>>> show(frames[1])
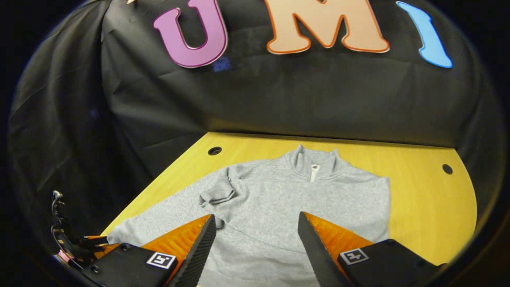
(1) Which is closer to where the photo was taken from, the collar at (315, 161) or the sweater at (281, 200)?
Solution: the sweater
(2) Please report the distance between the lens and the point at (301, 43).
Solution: 36.8 cm
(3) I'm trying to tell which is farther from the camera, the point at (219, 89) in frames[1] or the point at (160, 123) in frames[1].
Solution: the point at (160, 123) in frames[1]
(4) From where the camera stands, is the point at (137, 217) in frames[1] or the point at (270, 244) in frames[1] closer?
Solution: the point at (270, 244) in frames[1]
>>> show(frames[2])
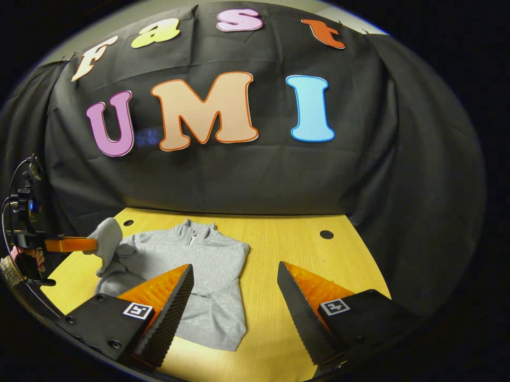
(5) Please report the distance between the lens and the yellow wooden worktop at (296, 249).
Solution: 50.5 cm
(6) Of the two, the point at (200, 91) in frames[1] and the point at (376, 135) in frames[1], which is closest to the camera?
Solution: the point at (376, 135) in frames[1]
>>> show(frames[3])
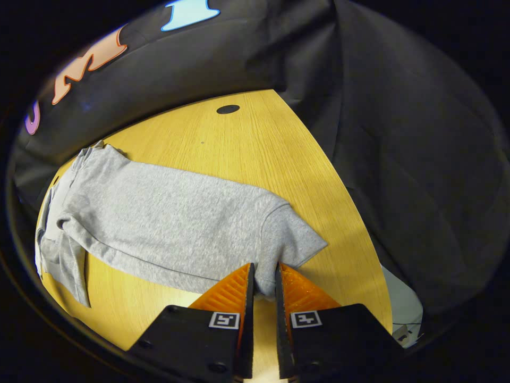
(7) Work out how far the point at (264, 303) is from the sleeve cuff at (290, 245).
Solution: 7.2 cm
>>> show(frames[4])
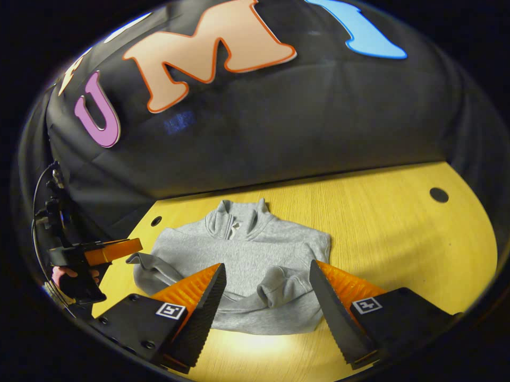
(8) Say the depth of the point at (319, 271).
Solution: 11.6 cm
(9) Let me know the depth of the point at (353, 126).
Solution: 31.3 cm
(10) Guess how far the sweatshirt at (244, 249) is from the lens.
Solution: 27.5 cm
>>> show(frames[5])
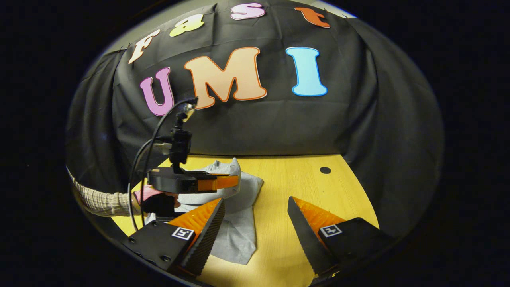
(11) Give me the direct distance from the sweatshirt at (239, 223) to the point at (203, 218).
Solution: 27.3 cm
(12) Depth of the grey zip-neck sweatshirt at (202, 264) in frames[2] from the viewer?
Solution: 40.6 cm
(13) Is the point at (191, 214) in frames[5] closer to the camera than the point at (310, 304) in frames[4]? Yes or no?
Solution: yes
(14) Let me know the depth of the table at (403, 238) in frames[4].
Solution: 19.0 cm
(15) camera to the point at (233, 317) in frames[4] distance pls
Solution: 17.7 cm
